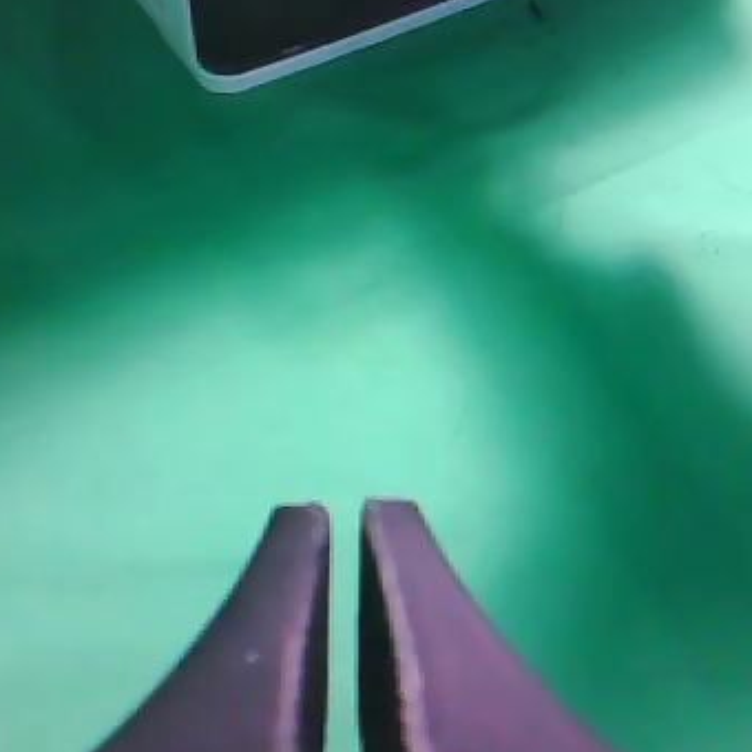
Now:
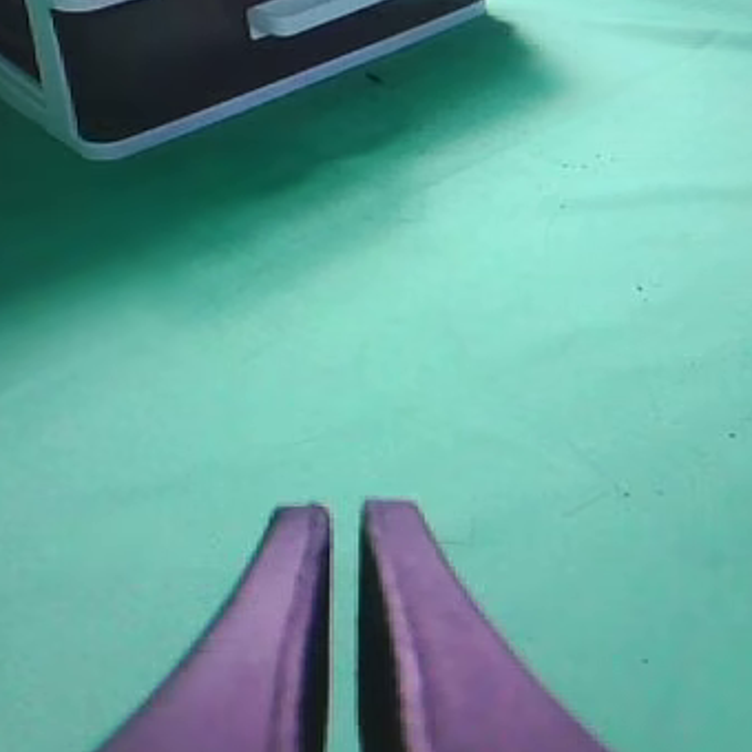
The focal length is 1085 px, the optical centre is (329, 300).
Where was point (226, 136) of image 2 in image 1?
[358, 77]
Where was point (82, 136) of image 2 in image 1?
[202, 65]
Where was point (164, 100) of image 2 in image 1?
[295, 30]
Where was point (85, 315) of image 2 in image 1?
[177, 317]
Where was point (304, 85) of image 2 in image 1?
[455, 12]
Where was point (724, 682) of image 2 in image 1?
out of view
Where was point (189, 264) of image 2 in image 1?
[293, 263]
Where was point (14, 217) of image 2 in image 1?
[117, 164]
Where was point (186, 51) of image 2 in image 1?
out of view
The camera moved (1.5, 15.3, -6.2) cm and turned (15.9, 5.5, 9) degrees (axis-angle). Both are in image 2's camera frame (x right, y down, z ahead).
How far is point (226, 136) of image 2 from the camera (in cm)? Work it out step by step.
Match in image 1: (358, 77)
Lens distortion: small
Without the rotation = (358, 77) rotated by (-15.9, -5.5, -9) degrees = (243, 387)
Disparity in y = 387 - 136 = 251 px
Pixels from centre = 387 - 300 = 87 px
Depth = (focal length * move down - pixels from centre * move ahead) / disparity = (1085 * 15.3 - 87 * (-6.2)) / 251 = (16600.5 - (-539.4)) / 251 = 17139.9 / 251 = 68.3 cm
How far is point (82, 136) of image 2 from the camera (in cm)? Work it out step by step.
Match in image 1: (202, 65)
Lens distortion: small
Without the rotation = (202, 65) rotated by (-15.9, -5.5, -9) degrees = (86, 398)
Disparity in y = 398 - 136 = 262 px
Pixels from centre = 398 - 300 = 98 px
Depth = (focal length * move down - pixels from centre * move ahead) / disparity = (1085 * 15.3 - 98 * (-6.2)) / 262 = (16600.5 - (-607.6)) / 262 = 17208.1 / 262 = 65.7 cm
